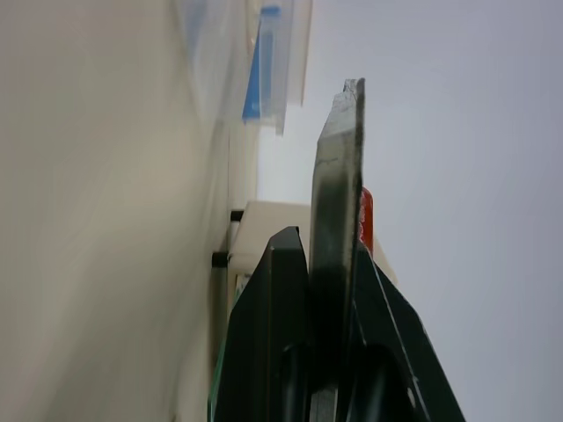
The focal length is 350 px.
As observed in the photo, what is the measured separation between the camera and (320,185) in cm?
6.6

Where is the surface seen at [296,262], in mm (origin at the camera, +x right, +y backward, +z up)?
(3, -74, -11)

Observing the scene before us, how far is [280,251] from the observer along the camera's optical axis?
77mm

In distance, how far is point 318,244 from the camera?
0.07 metres

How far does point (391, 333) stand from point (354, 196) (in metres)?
0.03

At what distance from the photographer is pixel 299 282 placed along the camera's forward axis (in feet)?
0.23

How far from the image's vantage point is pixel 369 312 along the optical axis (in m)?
0.06

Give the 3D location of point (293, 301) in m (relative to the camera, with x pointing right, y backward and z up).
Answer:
(0.002, -0.065, -0.017)

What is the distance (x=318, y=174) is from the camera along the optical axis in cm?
6.7

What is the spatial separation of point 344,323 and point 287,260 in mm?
20

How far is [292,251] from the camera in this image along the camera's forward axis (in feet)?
0.26

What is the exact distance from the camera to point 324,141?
0.224 ft

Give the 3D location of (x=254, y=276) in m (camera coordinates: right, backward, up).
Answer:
(-0.006, -0.073, -0.013)

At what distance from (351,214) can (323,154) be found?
0.01 m

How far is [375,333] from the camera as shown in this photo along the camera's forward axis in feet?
0.20
